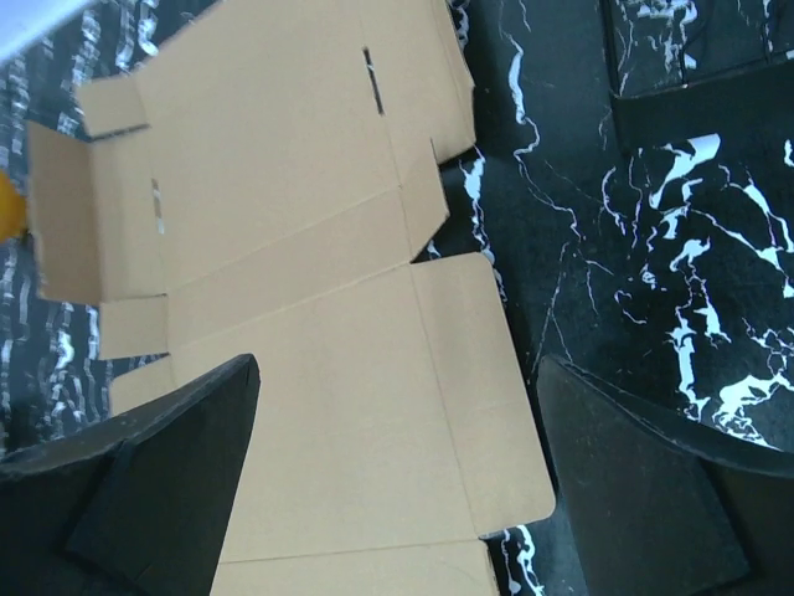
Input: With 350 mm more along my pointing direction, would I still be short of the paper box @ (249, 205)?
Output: No.
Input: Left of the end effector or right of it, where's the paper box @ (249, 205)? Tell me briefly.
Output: Pretty sure it's left.
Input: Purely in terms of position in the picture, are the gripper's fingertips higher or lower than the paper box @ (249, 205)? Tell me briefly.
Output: In the picture, the gripper's fingertips appear lower than the paper box @ (249, 205).
